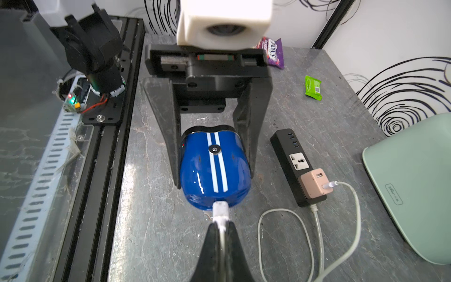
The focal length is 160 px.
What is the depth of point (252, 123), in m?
0.131
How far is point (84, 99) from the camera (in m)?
0.343
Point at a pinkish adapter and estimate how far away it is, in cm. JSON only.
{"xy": [313, 183], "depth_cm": 27.6}
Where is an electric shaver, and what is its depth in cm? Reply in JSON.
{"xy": [214, 168], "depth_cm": 11.3}
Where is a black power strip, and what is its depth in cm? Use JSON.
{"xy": [293, 158], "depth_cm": 34.0}
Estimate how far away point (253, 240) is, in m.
0.278
